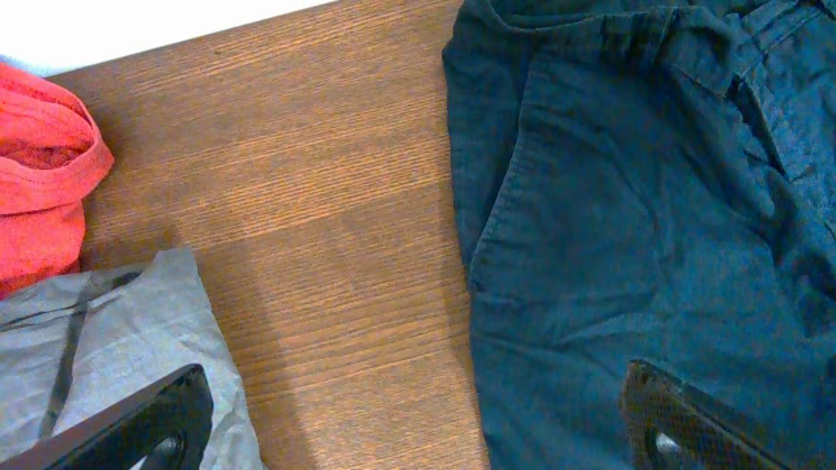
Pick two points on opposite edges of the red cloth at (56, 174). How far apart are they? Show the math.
Actual span ≈ 12.0 cm
Opposite edges: (56, 85), (56, 273)
Span in pixels = 273 - 85 = 188 px
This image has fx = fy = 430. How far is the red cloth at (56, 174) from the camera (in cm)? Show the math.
Distance from the camera = focal length * actual span / span in pixels = 430 * 12.0 / 188 = 27.4 cm
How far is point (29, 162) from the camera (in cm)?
25.8
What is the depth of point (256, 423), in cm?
26.5
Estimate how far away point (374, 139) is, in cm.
28.8
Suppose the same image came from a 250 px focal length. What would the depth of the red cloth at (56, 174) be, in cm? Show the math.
Distance from the camera = focal length * actual span / span in pixels = 250 * 12.0 / 188 = 16.0 cm
